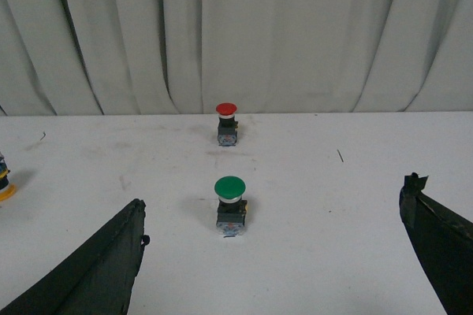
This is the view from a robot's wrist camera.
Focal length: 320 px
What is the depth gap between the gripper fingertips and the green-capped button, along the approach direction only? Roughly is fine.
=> ~22 centimeters
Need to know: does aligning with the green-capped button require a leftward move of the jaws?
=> yes
